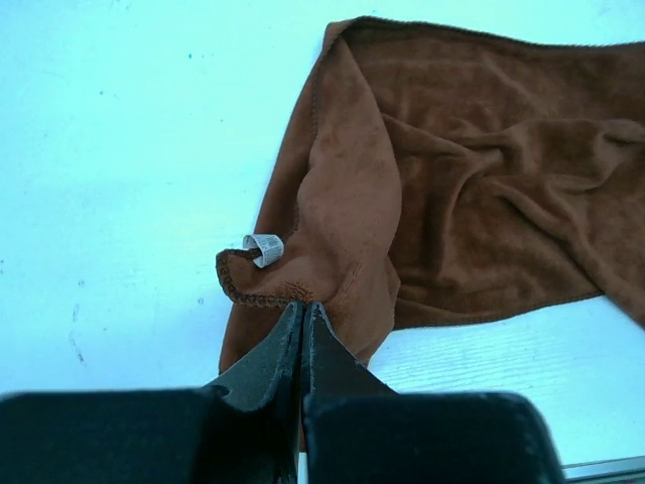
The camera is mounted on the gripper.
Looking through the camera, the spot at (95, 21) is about 32.5 cm away.
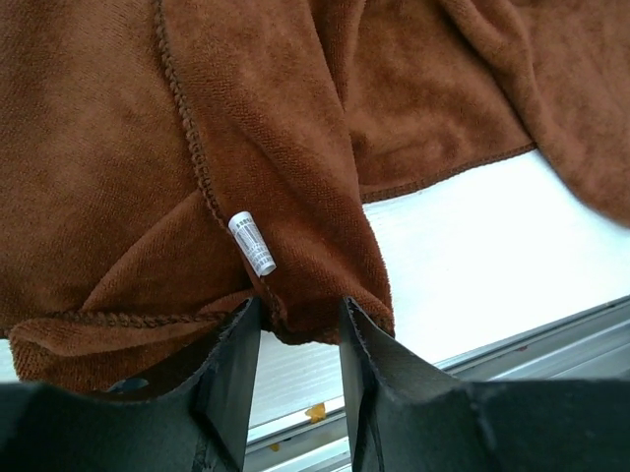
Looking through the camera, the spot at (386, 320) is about 16.9 cm away.
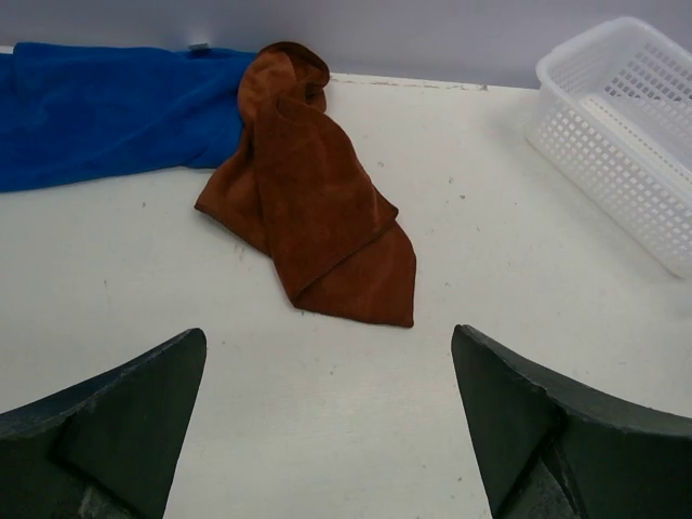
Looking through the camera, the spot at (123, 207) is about 42.3 cm away.
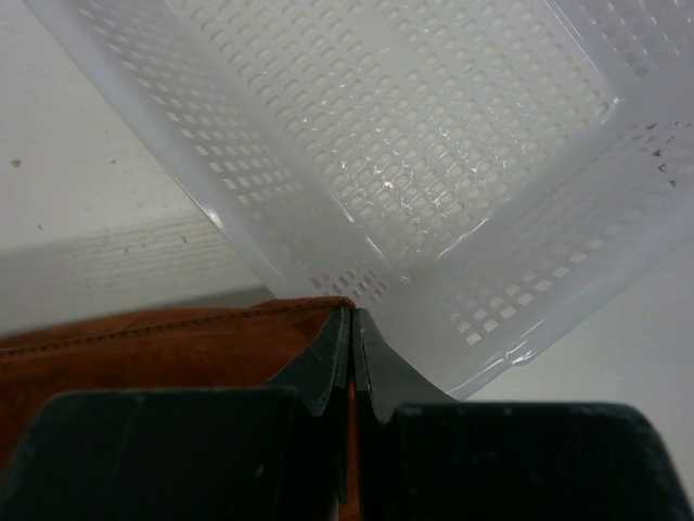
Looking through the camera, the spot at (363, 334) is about 11.5 cm away.
